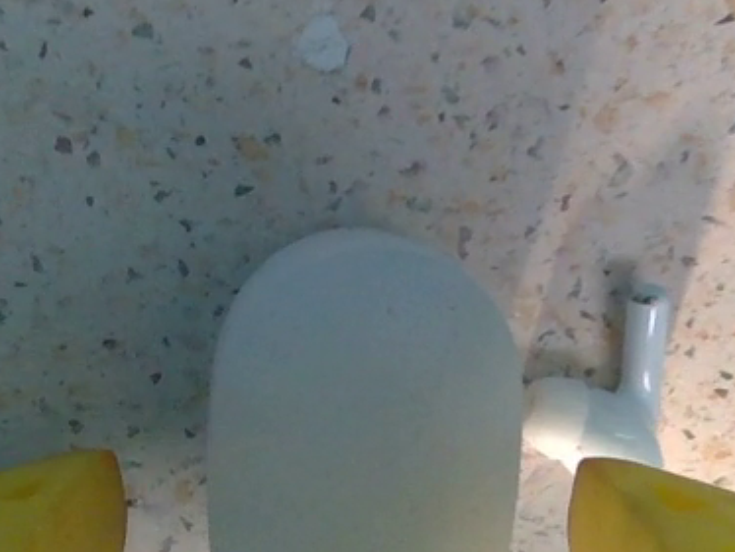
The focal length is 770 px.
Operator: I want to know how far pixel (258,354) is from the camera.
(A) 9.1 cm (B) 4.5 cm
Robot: (A)
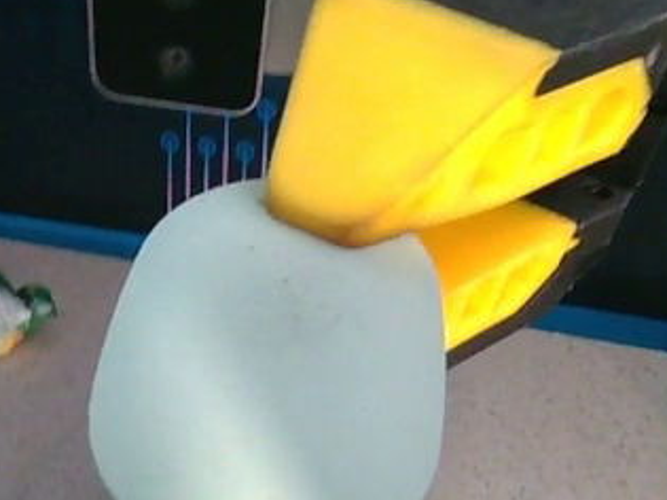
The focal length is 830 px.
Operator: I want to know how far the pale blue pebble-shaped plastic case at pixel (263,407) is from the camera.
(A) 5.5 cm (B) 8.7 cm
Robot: (B)
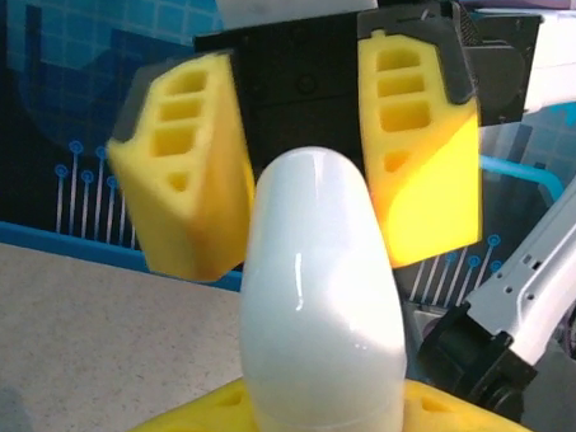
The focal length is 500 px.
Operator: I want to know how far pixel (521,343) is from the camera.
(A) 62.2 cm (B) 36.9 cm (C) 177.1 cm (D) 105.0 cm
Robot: (B)
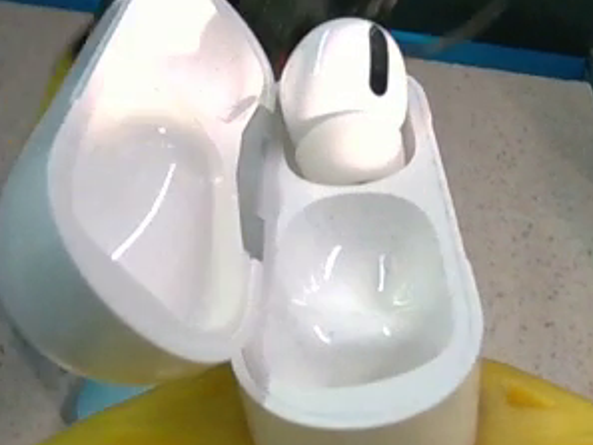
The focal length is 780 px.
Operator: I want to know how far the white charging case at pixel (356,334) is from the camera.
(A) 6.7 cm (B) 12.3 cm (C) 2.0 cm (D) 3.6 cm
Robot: (A)
